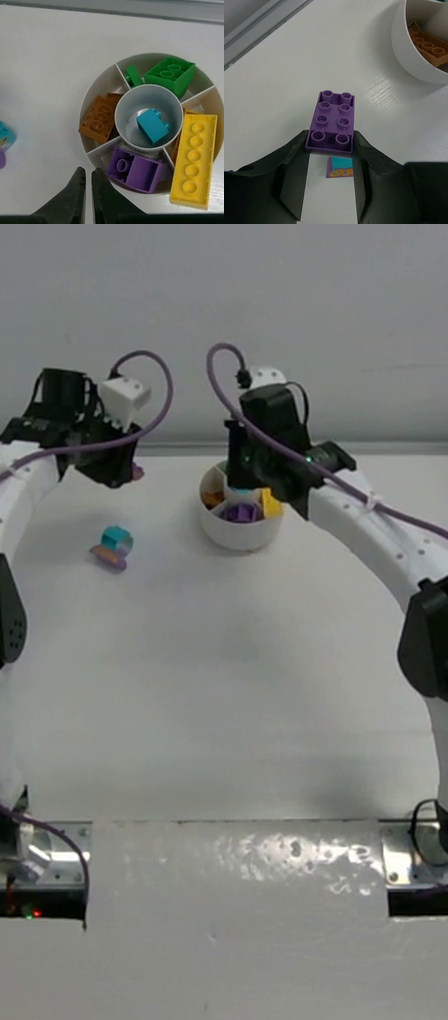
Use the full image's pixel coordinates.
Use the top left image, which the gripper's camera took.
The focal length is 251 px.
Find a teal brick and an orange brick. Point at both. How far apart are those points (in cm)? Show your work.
Teal brick: pixel (152, 124), depth ≈ 25.4 cm
Orange brick: pixel (101, 115), depth ≈ 26.8 cm
Difference in the image plane ≈ 5.2 cm
Depth difference = 26.8 − 25.4 = 1.4 cm
Total distance = √(difference in the image plane² + depth difference²) = √(5.2² + 1.4²) = 5.4 cm
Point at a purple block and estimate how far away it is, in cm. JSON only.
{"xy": [136, 169], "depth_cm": 23.9}
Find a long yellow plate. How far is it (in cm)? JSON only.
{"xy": [195, 160], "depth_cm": 22.7}
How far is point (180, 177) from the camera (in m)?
0.23
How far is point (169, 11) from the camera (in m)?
0.38
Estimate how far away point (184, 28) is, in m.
0.36
